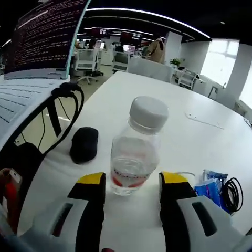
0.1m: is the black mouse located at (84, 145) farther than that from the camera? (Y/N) Y.
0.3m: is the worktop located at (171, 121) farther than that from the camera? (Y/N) Y.
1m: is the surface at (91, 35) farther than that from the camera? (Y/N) Y.
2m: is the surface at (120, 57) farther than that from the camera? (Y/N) Y.
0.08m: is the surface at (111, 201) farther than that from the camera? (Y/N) Y.
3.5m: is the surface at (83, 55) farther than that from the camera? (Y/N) N.
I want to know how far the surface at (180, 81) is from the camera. 2.9m.
